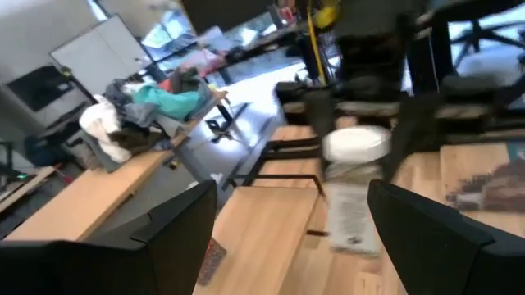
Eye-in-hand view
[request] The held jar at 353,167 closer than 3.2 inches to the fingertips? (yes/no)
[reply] no
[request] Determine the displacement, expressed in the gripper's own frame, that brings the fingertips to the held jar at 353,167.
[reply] right 2.2 inches, down 1.0 inches, forward 3.4 inches
